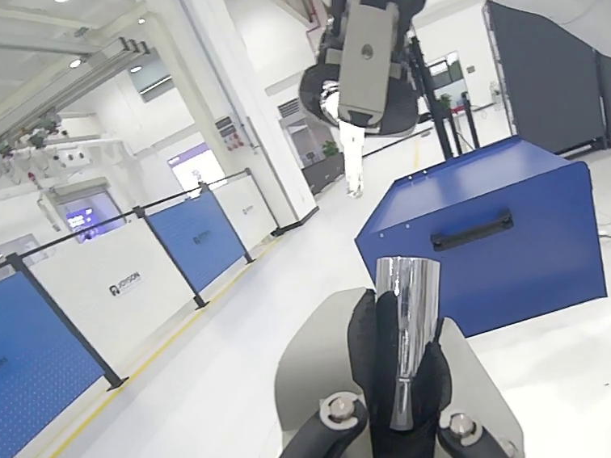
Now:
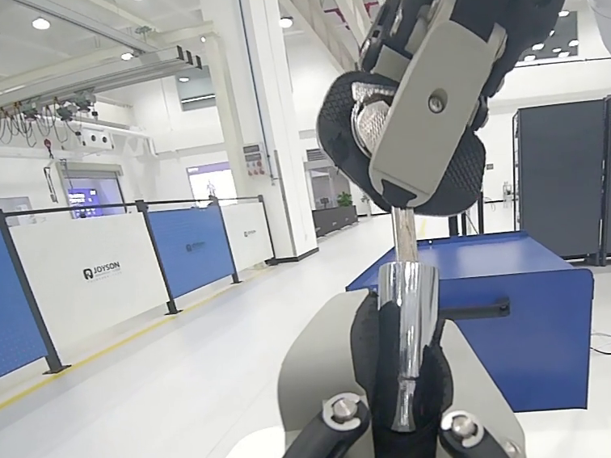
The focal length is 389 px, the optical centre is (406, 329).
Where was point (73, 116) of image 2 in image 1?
[45, 142]
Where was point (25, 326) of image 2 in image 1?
[77, 353]
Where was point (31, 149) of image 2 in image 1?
[18, 187]
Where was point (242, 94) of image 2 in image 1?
[197, 67]
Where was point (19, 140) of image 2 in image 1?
[4, 181]
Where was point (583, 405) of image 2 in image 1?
[603, 293]
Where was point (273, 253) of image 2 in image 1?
[276, 223]
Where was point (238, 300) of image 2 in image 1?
[257, 278]
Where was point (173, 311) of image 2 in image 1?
[201, 304]
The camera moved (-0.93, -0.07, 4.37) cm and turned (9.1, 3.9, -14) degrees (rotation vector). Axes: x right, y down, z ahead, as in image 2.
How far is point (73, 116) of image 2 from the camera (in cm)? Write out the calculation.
Same point in image 1: (45, 142)
Lens distortion: too large to triangulate
Estimated depth ≈ 537.2 cm
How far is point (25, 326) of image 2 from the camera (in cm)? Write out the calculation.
Same point in image 1: (77, 353)
Lens distortion: too large to triangulate
Estimated depth ≈ 260.6 cm
